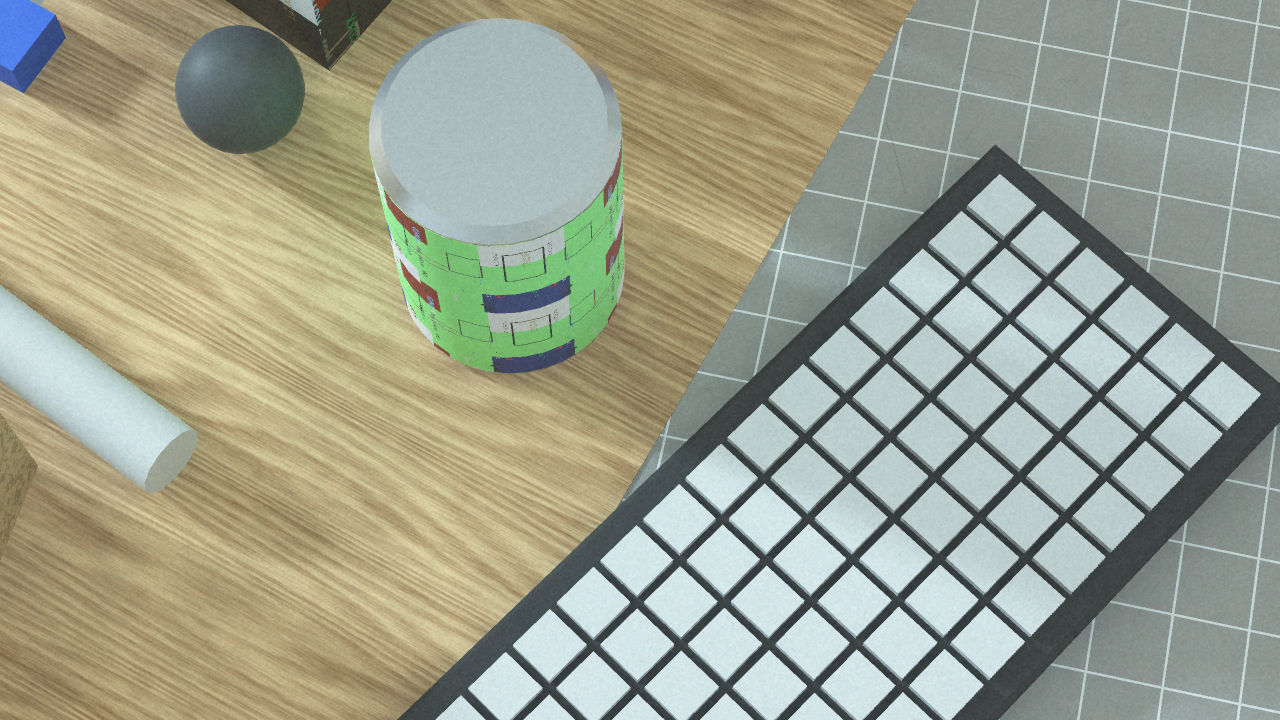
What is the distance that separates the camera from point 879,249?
80.4 centimetres

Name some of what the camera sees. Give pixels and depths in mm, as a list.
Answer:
- can (502, 192): 690 mm

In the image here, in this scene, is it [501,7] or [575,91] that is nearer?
[575,91]

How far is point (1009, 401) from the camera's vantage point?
768 millimetres

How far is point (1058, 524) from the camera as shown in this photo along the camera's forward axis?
753mm

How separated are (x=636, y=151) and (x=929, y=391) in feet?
0.437

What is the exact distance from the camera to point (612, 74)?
0.828 m

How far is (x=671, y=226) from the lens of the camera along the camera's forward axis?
2.646 feet

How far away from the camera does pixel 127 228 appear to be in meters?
0.807

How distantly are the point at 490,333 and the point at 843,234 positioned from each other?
0.433 ft

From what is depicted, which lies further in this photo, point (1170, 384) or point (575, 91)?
point (1170, 384)

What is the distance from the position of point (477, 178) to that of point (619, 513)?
0.125 meters

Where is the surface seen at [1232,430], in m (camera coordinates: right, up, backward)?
(0.189, -0.022, -0.765)

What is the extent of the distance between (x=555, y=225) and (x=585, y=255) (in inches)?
1.31

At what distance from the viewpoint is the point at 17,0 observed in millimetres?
820

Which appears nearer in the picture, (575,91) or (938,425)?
(575,91)

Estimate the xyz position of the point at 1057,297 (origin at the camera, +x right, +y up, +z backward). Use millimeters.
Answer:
(135, 20, -778)

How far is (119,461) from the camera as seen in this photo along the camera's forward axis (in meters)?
0.755
